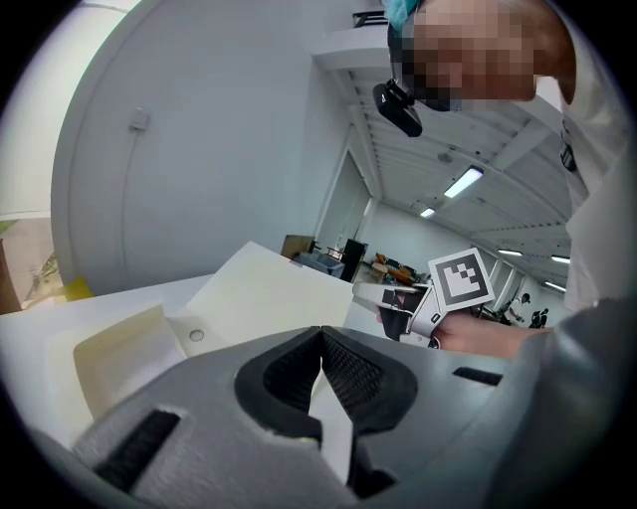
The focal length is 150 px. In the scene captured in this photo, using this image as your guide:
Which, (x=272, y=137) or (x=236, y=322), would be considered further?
(x=272, y=137)

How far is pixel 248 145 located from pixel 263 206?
18.56 inches

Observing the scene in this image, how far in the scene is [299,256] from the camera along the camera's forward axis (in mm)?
1830

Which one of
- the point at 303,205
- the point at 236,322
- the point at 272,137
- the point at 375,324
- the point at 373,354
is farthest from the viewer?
the point at 303,205

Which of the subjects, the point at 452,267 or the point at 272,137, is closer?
the point at 452,267

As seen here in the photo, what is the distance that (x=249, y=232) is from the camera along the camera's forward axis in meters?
1.13

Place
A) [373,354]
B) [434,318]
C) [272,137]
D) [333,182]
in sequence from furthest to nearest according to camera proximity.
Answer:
[333,182] > [272,137] > [434,318] > [373,354]

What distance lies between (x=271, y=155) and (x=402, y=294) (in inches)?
48.22

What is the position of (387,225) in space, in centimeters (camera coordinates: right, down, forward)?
(257.7, -106.1, 529.3)

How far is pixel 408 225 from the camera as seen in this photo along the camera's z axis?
506.5 cm

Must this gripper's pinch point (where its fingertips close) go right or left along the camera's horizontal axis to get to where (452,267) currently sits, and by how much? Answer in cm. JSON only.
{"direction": "right", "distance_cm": 14.3}

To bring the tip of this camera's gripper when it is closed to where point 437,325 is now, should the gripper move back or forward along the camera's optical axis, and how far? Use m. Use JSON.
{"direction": "forward", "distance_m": 0.030}

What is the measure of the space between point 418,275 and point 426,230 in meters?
1.74

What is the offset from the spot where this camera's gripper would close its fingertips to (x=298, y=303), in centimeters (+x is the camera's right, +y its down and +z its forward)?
(-5.1, 5.2, 19.5)

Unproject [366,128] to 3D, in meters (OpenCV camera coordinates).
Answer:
(0.754, -1.967, 1.904)

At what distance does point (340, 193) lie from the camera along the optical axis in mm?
2805

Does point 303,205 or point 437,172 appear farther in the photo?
point 437,172

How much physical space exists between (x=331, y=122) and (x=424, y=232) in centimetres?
517.9

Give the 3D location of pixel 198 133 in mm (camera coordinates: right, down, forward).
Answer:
(-617, -617, 521)

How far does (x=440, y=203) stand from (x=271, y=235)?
4690 mm

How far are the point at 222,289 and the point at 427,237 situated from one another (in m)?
6.27

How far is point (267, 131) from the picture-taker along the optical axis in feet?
2.81

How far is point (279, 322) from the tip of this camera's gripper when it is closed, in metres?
0.20

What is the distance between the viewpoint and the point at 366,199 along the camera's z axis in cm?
485.7

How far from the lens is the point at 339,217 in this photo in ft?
10.60

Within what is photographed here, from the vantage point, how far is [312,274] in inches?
13.87

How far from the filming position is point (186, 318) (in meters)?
0.24
